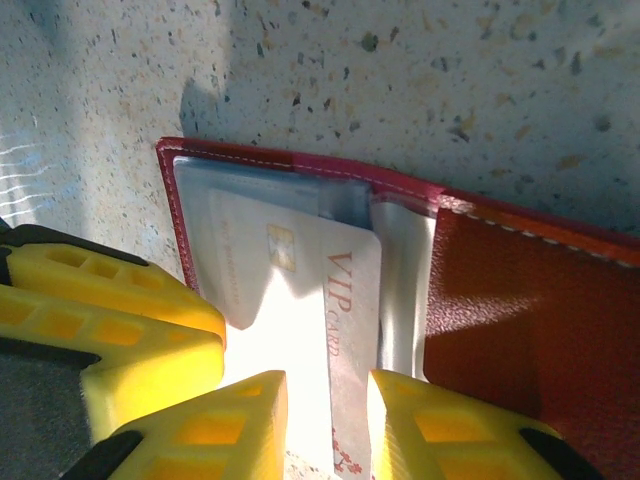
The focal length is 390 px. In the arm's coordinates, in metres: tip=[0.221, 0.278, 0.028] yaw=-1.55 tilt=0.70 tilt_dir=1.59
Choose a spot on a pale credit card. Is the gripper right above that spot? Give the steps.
Pale credit card: pixel (300, 290)
Where the gripper would land: (347, 371)
Error right in the picture ≈ -0.015 m
Error up in the picture ≈ 0.018 m
Picture right, in the arm's axes = (cos(yaw), sin(yaw)) = (cos(-1.55), sin(-1.55)) = (0.021, -1.000)
Picture up, in the arm's axes = (-sin(yaw), cos(yaw)) = (1.000, 0.021)
Move = error right × picture right + error up × picture up = -0.015 × (0.021, -1.000) + 0.018 × (1.000, 0.021) = (0.018, 0.015) m
New position = tip + move = (0.221, 0.278) + (0.018, 0.015) = (0.239, 0.293) m
Length of the move = √(0.018² + 0.015²) = 0.023 m
Lined up (within 0.02 m)? 0.023 ≥ 0.02, so no
